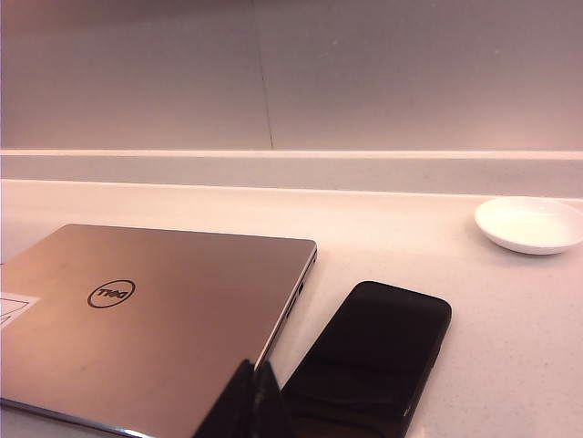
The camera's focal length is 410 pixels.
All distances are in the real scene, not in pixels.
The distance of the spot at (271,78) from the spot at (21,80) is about 42.7 cm.
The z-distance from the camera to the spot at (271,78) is 53.4 cm.
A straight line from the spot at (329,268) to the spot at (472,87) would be 26.7 cm long.
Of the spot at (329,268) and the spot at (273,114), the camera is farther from the spot at (273,114).
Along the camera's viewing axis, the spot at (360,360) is 28.8 cm out.
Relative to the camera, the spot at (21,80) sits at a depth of 66.0 cm.
